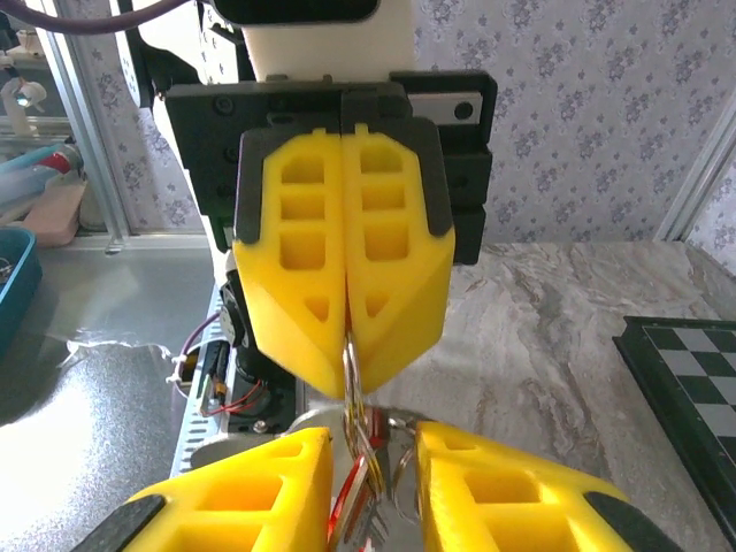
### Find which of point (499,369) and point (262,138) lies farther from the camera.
point (499,369)

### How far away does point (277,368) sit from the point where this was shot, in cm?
49.5

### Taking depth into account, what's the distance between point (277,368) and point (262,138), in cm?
40.8

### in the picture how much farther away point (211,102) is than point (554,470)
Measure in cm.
6.0

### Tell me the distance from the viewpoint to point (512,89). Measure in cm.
68.3

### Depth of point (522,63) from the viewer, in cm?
66.2

